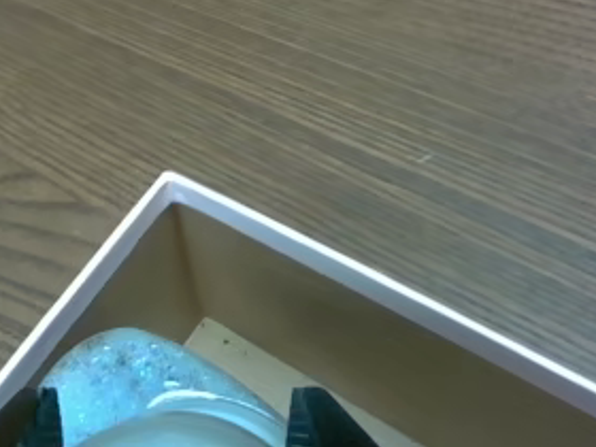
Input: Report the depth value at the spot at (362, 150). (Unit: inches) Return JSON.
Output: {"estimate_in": 13.0}
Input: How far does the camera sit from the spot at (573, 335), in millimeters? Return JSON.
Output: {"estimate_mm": 288}
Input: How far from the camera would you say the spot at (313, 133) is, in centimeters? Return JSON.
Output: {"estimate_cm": 33.6}
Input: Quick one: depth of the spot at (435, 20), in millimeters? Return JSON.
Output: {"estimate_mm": 375}
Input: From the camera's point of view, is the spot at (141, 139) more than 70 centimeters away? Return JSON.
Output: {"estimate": false}
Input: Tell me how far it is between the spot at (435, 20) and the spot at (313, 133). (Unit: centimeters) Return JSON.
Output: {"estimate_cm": 9.8}
